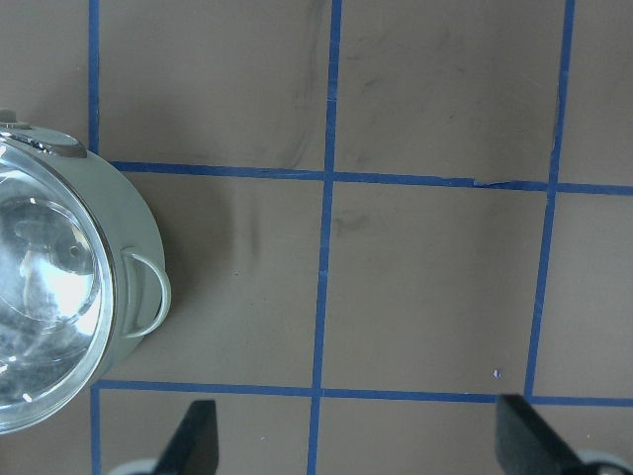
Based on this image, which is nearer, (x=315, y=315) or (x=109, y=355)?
(x=109, y=355)

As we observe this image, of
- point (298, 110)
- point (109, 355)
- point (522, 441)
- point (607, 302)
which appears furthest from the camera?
point (607, 302)

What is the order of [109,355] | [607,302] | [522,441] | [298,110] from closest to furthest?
[522,441]
[109,355]
[298,110]
[607,302]

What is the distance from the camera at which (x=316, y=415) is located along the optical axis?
51.1cm

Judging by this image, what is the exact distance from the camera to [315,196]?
0.48m

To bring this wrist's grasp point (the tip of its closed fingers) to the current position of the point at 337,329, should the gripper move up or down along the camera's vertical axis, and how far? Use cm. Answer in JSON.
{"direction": "down", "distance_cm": 4.3}

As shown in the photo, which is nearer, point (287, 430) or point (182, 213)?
point (182, 213)

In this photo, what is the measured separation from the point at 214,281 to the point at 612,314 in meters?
0.44

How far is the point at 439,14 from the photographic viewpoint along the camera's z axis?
458 millimetres

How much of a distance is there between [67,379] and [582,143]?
0.54 meters

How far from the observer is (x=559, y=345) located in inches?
19.87

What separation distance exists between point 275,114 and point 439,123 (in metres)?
0.17

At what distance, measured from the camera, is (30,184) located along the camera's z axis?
1.258ft

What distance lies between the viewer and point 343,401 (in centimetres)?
50.9

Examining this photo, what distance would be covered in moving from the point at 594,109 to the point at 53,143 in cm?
51.4

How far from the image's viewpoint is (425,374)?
507 millimetres

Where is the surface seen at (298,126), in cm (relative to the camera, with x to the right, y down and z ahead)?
(-2.5, -11.1, 47.1)

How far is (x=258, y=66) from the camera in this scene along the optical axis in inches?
18.21

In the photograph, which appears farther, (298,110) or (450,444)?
(450,444)

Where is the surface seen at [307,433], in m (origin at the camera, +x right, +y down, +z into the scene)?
(-0.017, 0.224, 0.513)

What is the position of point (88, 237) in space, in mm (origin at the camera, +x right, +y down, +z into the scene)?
(-180, 3, 351)

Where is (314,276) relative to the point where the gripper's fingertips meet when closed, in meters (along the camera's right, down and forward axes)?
(-0.020, -0.015, 0.331)

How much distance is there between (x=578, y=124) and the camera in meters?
0.47

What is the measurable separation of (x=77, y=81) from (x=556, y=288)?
1.796 feet

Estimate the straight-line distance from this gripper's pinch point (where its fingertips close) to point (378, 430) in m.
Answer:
0.39

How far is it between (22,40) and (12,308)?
0.878 feet

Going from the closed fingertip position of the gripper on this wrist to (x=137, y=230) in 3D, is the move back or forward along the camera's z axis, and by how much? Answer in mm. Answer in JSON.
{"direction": "forward", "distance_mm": 247}
